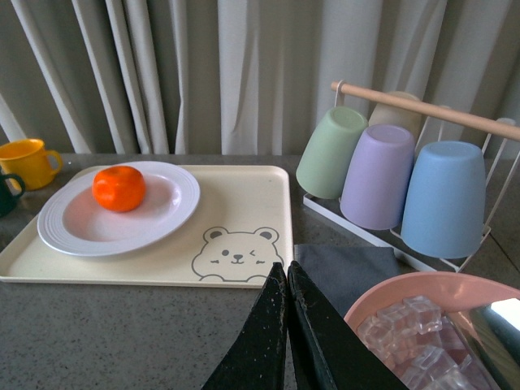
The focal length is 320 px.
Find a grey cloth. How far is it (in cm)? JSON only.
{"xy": [344, 271], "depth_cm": 37.1}
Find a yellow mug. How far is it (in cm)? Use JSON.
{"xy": [24, 158], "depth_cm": 52.7}
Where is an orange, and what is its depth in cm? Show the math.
Position in the image: (118, 186)
Edge pixels: (92, 188), (145, 188)
Apparent size = 145 - 92 = 53 px
True size ≈ 7.3 cm
Depth = focal length * true size / apparent size = 320 * 7.3 / 53 = 44.1 cm
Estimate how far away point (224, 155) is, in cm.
64.9
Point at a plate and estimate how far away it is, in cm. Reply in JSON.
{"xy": [76, 227], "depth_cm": 44.6}
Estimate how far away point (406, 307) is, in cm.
26.0
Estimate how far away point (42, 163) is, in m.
0.55
